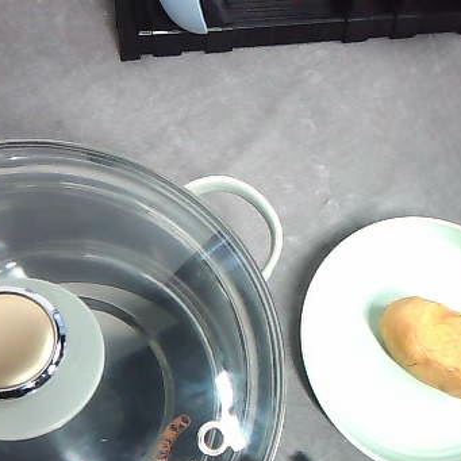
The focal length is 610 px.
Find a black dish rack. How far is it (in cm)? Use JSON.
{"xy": [239, 23], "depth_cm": 51.2}
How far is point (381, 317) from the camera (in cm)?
46.6
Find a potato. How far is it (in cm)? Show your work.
Pixel: (437, 344)
Opposite edges: (423, 380), (455, 311)
Size in pixels = sqrt((455 - 423)^2 + (380 - 311)^2) = 76 px
Actual size ≈ 5.5 cm
Distance = focal length * actual size / size in pixels = 610 * 5.5 / 76 = 44.1 cm
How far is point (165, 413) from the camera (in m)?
0.390
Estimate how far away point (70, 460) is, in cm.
38.3
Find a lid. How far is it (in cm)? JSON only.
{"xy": [58, 354], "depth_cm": 24.4}
